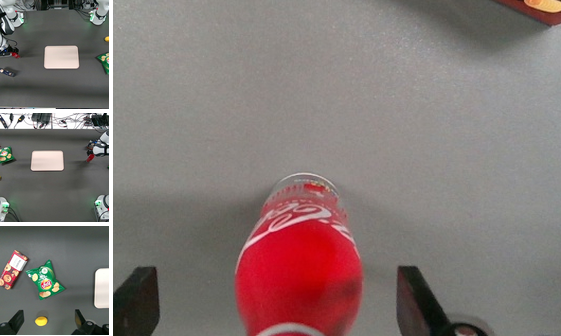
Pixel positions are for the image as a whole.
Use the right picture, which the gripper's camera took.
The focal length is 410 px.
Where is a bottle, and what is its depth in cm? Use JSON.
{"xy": [299, 287], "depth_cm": 13.6}
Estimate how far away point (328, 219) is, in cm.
17.3
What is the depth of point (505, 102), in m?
0.268
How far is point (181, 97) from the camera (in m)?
0.272
